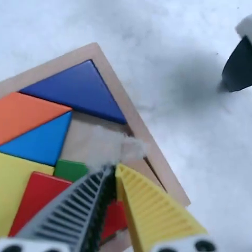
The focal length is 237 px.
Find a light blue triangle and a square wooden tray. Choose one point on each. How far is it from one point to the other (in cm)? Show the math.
Light blue triangle: pixel (41, 142), depth: about 13.7 cm
Square wooden tray: pixel (142, 141), depth: about 15.0 cm
Offset across the image: about 5.9 cm
Depth offset = 15.0 - 13.7 = 1.3 cm
Straight-line distance = sqrt(offset across the image^2 + depth offset^2) = sqrt(5.9^2 + 1.3^2) = 6.0 cm
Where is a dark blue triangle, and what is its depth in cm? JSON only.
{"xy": [83, 86], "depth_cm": 15.0}
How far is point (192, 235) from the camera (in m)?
0.08
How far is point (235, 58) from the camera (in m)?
0.13
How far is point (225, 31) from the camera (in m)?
0.19
